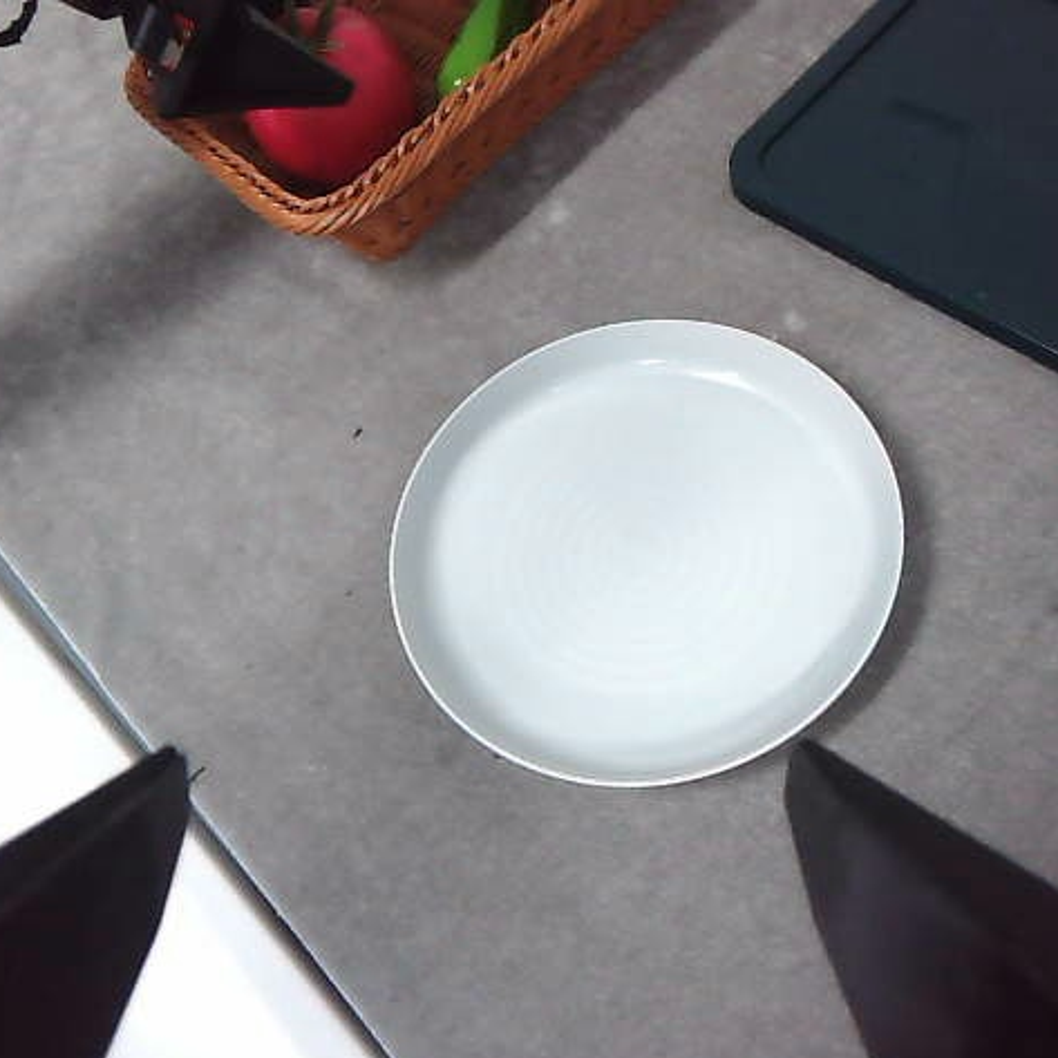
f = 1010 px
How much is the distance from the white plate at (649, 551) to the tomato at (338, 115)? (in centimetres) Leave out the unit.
24.2
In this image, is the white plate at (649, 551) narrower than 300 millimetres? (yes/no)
yes
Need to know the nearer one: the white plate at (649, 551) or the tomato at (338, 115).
white plate
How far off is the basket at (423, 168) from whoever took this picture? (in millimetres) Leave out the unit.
425
